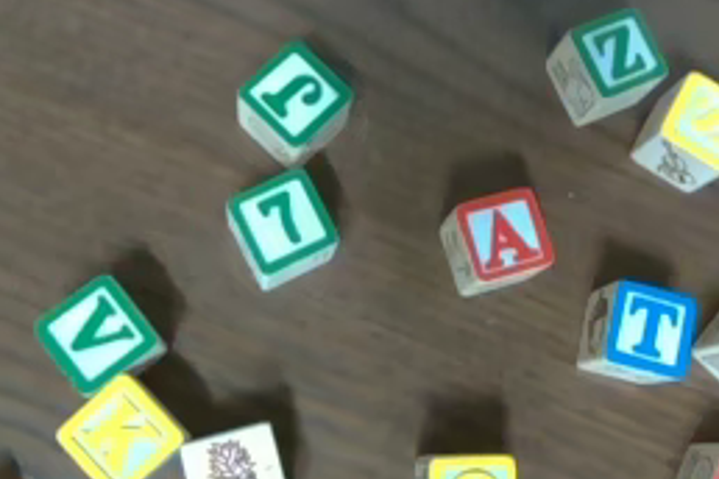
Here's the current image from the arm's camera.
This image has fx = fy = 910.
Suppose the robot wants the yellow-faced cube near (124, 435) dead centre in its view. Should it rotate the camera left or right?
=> Left
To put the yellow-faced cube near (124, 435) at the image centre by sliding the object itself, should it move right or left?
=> Right
